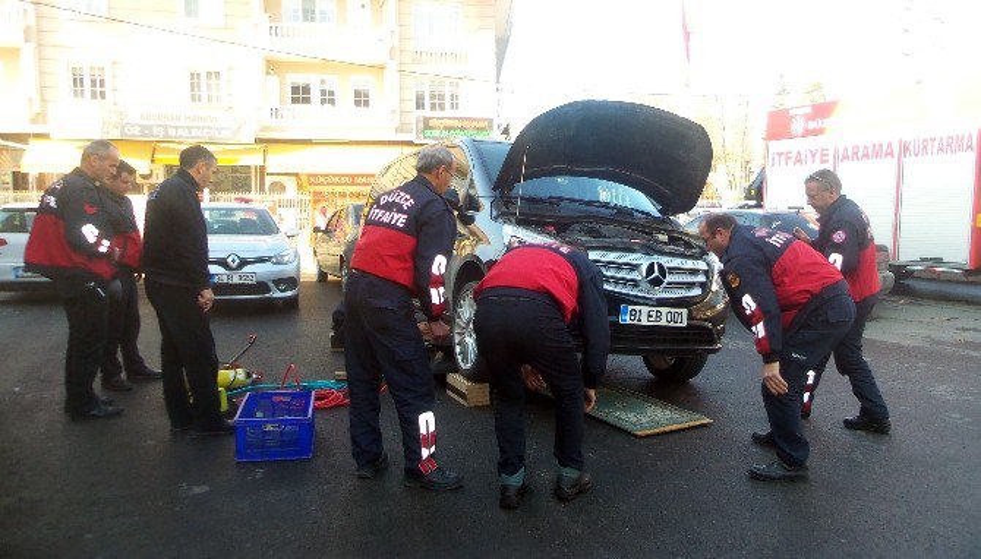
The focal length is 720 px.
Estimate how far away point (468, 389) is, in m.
5.410
